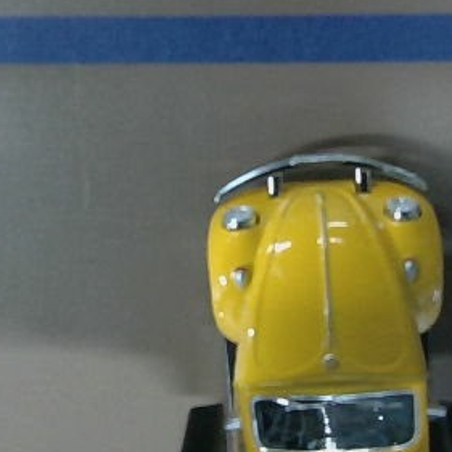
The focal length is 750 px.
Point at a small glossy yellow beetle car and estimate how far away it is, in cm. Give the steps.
Pixel: (324, 240)
Endpoints: (232, 361), (425, 361)
Size in pixels = 425 - 232 = 193 px
True size ≈ 3.5 cm
Depth = focal length · true size / size in pixels = 750 · 3.5 / 193 = 13.6 cm
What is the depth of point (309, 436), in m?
0.14
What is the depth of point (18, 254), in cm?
17.4
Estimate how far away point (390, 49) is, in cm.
16.0
